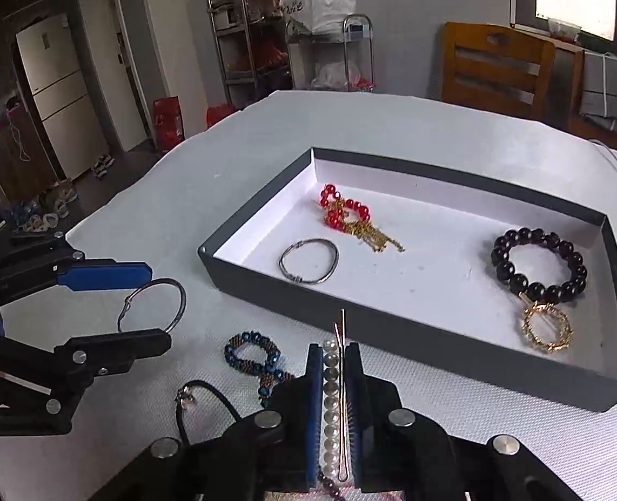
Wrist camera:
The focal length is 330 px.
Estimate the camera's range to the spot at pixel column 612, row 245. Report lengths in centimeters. Estimated at 18 centimeters.
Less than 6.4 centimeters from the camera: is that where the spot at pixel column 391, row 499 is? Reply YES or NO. NO
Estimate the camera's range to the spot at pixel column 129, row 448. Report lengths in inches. I'd estimate 6 inches.
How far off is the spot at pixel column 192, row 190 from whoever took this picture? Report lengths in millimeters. The depth is 385 millimeters.
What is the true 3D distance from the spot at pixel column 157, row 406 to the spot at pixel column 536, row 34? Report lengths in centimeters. That's roughly 136 centimeters.
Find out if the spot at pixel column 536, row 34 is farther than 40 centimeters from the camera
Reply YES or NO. YES
